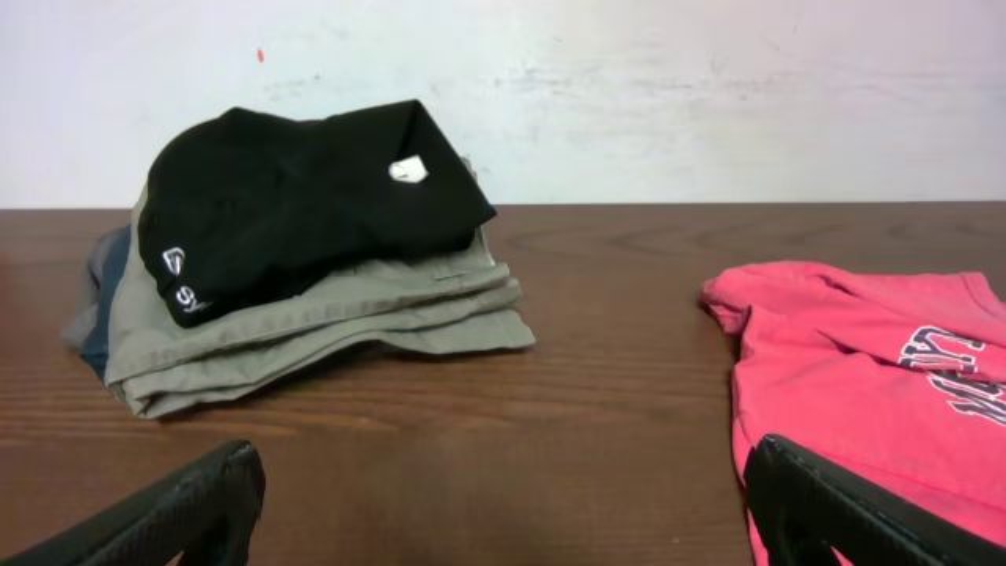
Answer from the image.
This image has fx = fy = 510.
What's the depth of the khaki garment located at (428,305) in this frame (cm)? Leave out the unit.
35.8

Quick question, how long is the black garment located at (280,205) (cm)? Leave out the unit.
22.8

